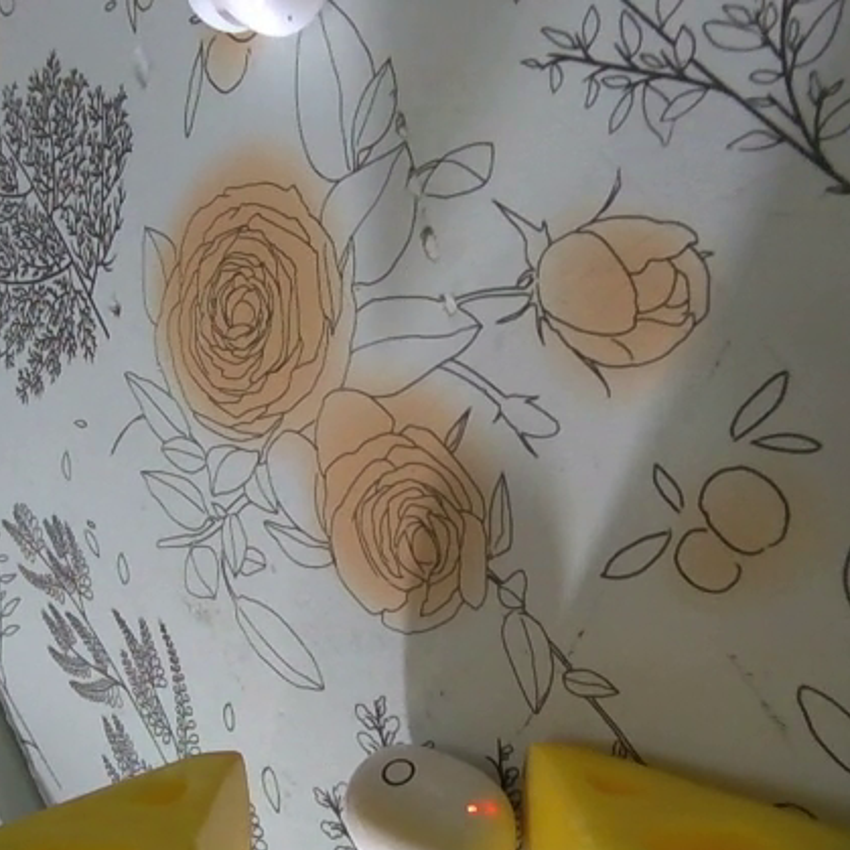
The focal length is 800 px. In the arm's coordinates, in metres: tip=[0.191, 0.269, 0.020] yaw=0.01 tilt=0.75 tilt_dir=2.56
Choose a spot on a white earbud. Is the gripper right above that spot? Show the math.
White earbud: pixel (429, 830)
Going straight down, the gripper lands at: (401, 779)
Error right in the picture ≈ 0.004 m
Error up in the picture ≈ -0.005 m
Picture right, in the arm's axes = (cos(yaw), sin(yaw)) = (cos(0.01), sin(0.01)) = (1.000, 0.010)
Picture up, in the arm's axes = (-sin(yaw), cos(yaw)) = (-0.010, 1.000)
Move = error right * picture right + error up * picture up = 0.004 * (1.000, 0.010) + (-0.005) * (-0.010, 1.000) = (0.004, -0.005) m
Goal = tip + move = (0.191, 0.269) + (0.004, -0.005) = (0.195, 0.264) m
Length of the move = sqrt(0.004^2 + (-0.005)^2) = 0.006 m
Lined up (within 0.02 m)? 0.006 < 0.02, so yes
